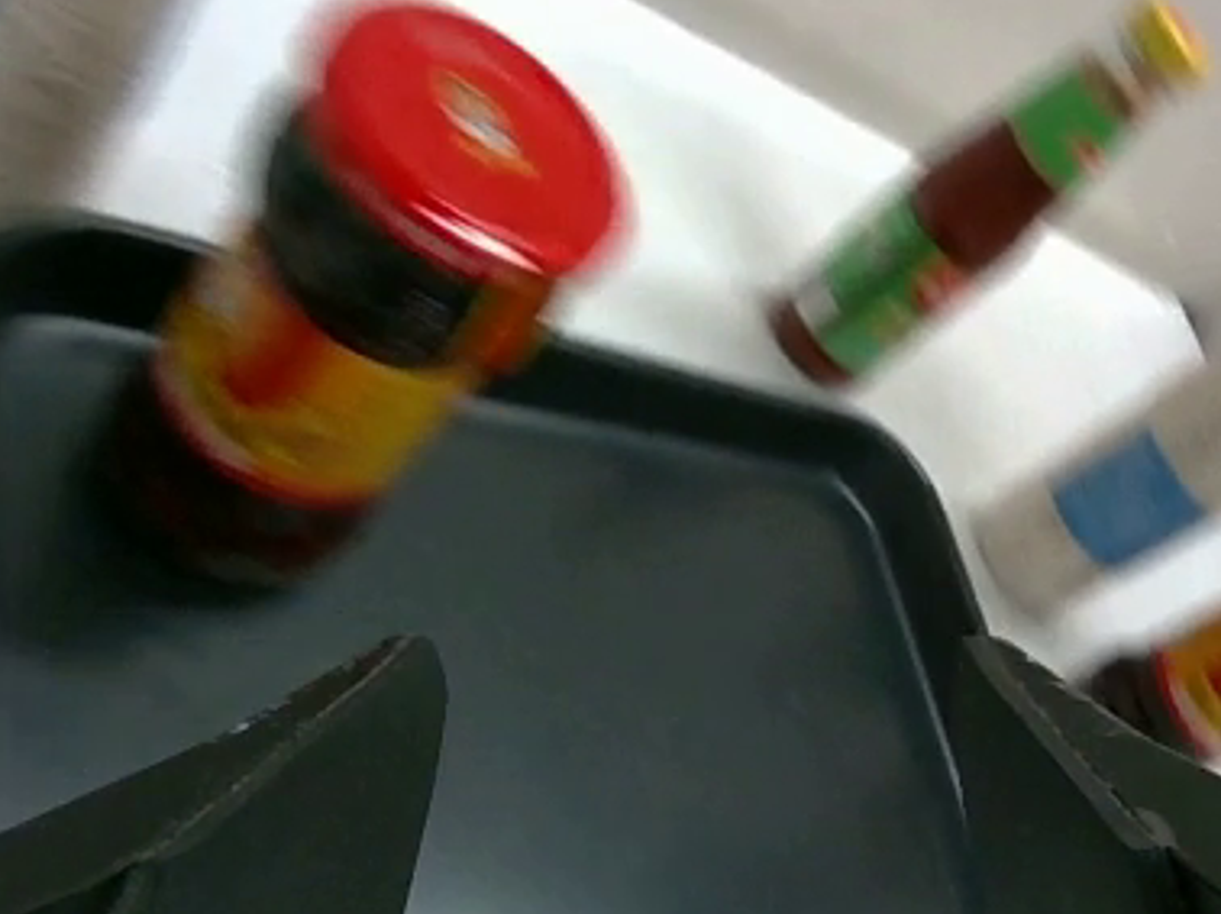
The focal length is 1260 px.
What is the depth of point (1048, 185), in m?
0.450
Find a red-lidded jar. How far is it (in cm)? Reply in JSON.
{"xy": [386, 282], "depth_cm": 22.2}
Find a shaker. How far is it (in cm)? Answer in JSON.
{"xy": [1177, 463], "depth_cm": 48.2}
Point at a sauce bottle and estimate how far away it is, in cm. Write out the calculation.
Pixel: (967, 205)
Opposite edges: (793, 364), (1181, 17)
Span in pixels = sqrt((1181 - 793)^2 + (364 - 17)^2) = 521 px
Real span: about 19.0 cm
Depth = focal length * real span / span in pixels = 1260 * 19.0 / 521 = 46.0 cm
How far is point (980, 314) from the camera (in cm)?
66.9
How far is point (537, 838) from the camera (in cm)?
32.8
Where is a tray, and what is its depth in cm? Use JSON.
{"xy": [660, 737], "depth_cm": 37.3}
